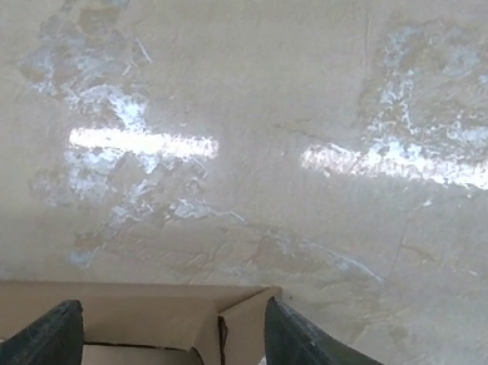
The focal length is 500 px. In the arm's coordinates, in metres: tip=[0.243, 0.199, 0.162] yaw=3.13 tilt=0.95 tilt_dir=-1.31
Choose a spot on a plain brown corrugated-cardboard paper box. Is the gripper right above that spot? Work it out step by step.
Plain brown corrugated-cardboard paper box: pixel (162, 341)
Where the gripper would land: (184, 308)
Offset right in the image: about -0.002 m
Offset up in the image: about -0.009 m
Image right, in the arm's axes = (cos(yaw), sin(yaw)) = (cos(3.13), sin(3.13)) = (-1.000, 0.012)
Image up, in the arm's axes = (-sin(yaw), cos(yaw)) = (-0.012, -1.000)
Move = offset right * image right + offset up * image up = -0.002 * (-1.000, 0.012) + (-0.009) * (-0.012, -1.000) = (0.002, 0.009) m
New position = tip + move = (0.243, 0.199) + (0.002, 0.009) = (0.245, 0.208) m
Length of the move = sqrt(0.002^2 + 0.009^2) = 0.009 m
Lined up (within 0.02 m)? 0.009 < 0.02, so yes
